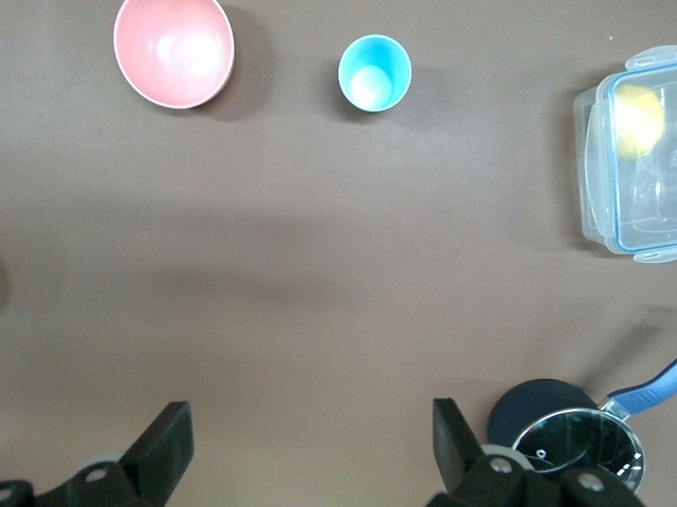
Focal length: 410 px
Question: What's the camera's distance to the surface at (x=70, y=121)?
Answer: It's about 52.3 cm away.

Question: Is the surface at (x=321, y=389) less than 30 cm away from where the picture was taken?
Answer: No.

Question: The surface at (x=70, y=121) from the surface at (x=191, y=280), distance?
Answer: I get 25.5 cm.

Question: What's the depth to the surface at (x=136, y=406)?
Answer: It's about 60.4 cm away.

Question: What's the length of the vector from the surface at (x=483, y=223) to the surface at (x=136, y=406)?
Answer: approx 56.2 cm

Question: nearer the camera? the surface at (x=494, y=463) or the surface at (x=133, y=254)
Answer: The surface at (x=494, y=463) is closer.

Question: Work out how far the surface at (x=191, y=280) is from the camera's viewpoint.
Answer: Around 56.3 cm.

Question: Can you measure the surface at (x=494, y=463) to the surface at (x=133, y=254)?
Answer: Approximately 56.0 cm.

